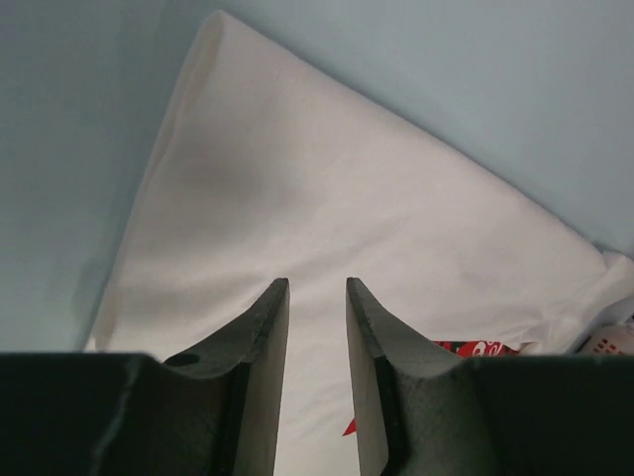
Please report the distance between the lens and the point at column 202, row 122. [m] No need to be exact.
0.13 m
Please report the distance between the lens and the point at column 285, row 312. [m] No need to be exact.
0.14 m
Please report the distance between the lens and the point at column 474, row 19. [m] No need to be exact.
0.17 m
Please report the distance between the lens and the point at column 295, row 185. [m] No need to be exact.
0.16 m
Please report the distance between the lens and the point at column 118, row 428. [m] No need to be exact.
0.03 m
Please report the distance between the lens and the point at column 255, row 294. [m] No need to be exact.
0.19 m
